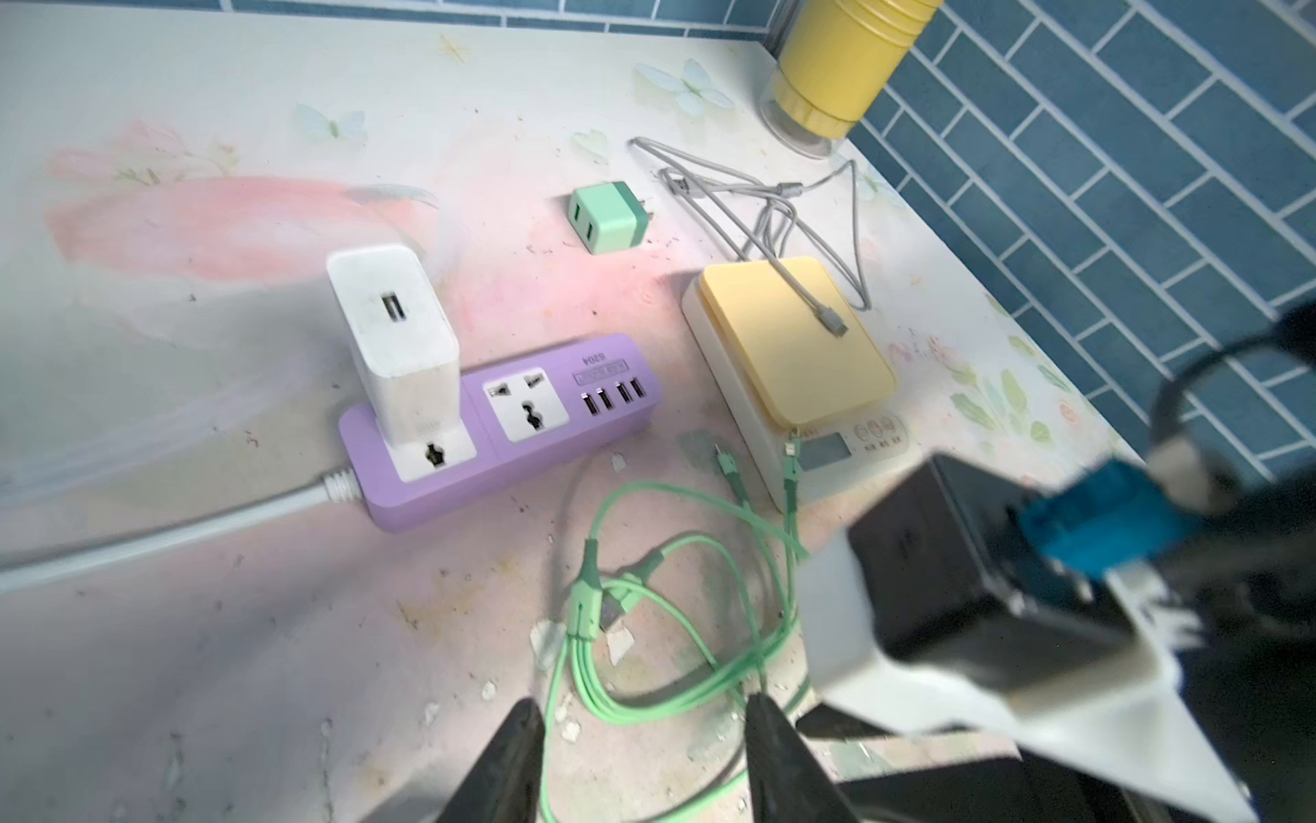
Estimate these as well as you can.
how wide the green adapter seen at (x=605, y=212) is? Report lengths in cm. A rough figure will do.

Around 5 cm across.

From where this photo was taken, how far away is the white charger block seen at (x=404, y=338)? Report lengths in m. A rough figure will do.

Its depth is about 0.17 m.

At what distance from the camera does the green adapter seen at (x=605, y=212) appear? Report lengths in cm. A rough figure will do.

I'd say 32 cm.

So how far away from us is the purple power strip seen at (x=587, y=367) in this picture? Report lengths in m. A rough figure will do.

Maybe 0.26 m.

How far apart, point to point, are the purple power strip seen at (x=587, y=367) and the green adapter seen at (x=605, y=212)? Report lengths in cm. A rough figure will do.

They're about 13 cm apart.

